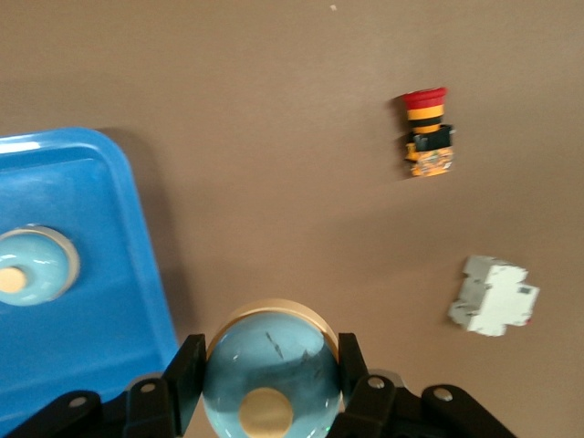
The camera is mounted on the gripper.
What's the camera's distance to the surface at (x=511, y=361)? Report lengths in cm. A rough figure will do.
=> It's 43 cm away.
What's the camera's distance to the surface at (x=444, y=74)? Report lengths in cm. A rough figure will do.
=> It's 34 cm away.
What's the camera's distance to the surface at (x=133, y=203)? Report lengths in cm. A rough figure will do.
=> It's 28 cm away.
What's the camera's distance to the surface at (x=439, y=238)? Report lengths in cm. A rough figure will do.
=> It's 37 cm away.
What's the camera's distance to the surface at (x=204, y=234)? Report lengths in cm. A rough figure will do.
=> It's 33 cm away.
